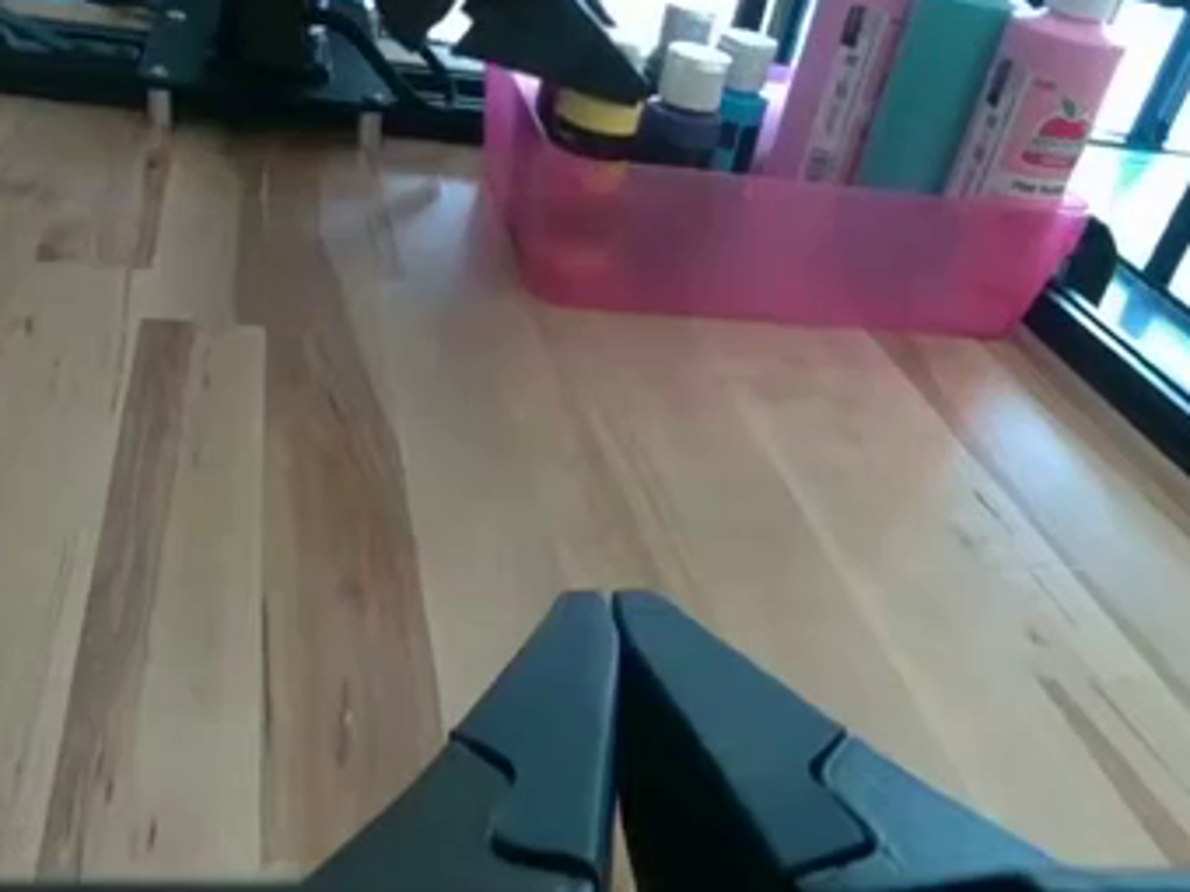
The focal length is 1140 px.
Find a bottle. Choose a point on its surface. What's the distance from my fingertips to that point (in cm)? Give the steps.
Where the fingertips would meet: at (629, 631), depth ≈ 10.9 cm
Bottle: at (960, 19), depth ≈ 49.2 cm
Forward = object depth − fingertip depth = 49.2 − 10.9 = 38.3 cm
Right of the fingertips ≈ 18.1 cm
Down from the fingertips ≈ -20.0 cm
Straight-line distance = √(forward² + right² + down²) = √(38.3² + 18.1² + (-20.0)²) = 46.8 cm
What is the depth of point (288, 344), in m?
0.41
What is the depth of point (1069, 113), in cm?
47.1
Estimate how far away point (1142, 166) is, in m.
3.67
